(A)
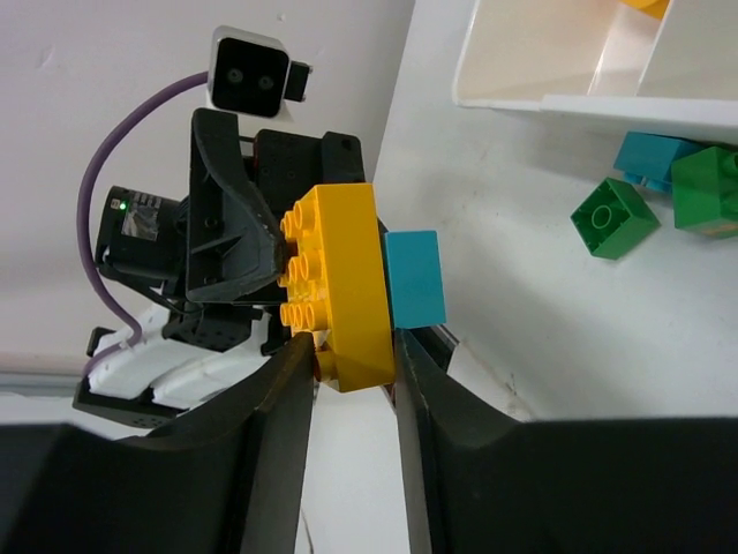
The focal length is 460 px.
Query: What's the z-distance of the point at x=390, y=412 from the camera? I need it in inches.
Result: 20.5
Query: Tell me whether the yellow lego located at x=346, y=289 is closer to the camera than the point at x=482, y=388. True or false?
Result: true
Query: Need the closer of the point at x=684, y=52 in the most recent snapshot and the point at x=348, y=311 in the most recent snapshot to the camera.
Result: point at x=348, y=311 in the most recent snapshot
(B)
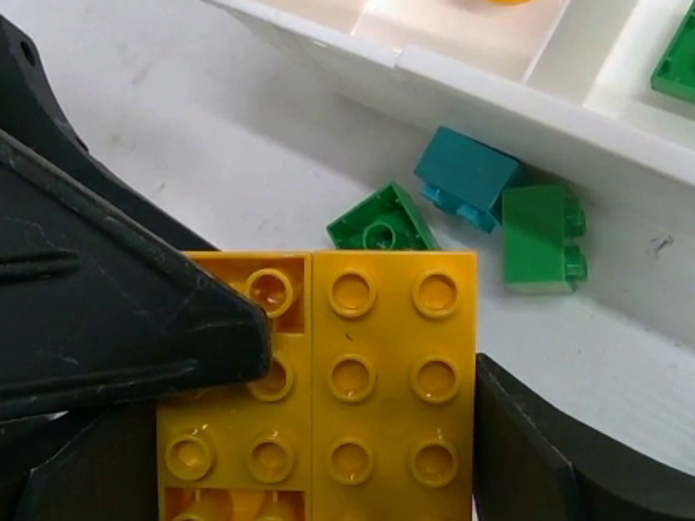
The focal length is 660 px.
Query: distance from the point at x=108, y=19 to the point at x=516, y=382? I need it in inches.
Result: 12.7
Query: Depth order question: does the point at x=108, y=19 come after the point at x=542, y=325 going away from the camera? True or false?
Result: true
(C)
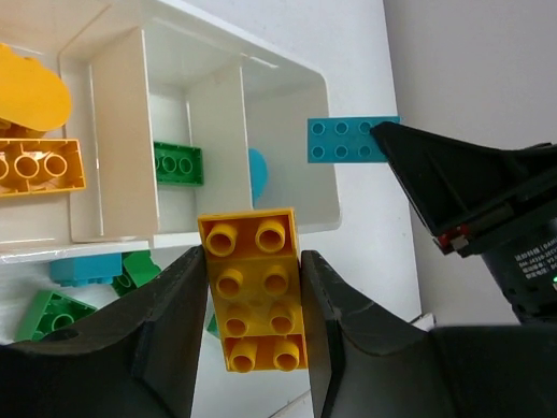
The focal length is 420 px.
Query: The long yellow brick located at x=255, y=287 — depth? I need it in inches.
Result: 5.6
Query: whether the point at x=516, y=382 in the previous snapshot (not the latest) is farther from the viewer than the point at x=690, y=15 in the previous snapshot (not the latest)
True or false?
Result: false
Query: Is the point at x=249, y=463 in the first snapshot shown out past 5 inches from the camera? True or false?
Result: false
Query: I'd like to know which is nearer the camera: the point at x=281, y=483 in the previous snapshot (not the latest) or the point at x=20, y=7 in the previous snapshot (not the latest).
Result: point at x=281, y=483 in the previous snapshot (not the latest)
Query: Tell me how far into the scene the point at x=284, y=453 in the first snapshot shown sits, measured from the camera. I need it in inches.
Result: 3.5
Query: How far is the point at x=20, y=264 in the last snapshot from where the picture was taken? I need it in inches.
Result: 9.8
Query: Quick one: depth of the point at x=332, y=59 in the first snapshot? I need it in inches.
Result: 26.1
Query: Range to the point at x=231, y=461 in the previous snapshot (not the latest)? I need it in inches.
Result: 4.8
